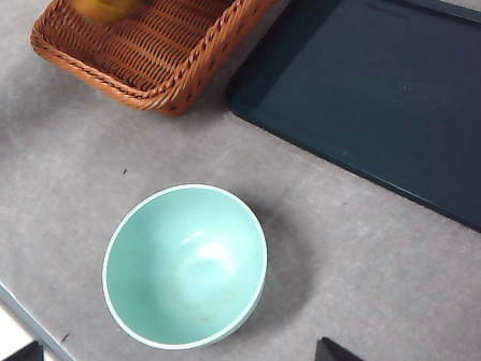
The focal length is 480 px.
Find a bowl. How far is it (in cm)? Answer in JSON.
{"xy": [184, 272], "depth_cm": 38.5}
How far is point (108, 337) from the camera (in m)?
0.393
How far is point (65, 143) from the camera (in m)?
0.487
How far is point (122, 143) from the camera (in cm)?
46.2
